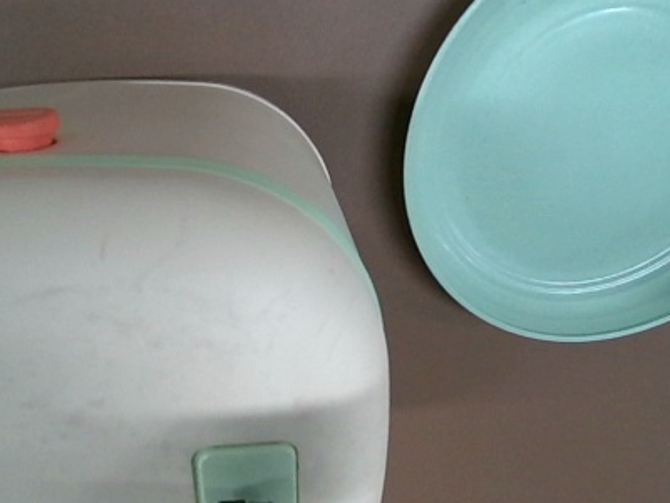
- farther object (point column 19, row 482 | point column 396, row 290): Point column 396, row 290
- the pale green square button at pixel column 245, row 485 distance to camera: 16 centimeters
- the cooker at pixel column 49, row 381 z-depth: 14 centimeters
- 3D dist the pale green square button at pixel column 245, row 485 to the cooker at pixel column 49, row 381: 5 centimeters
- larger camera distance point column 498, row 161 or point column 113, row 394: Point column 498, row 161
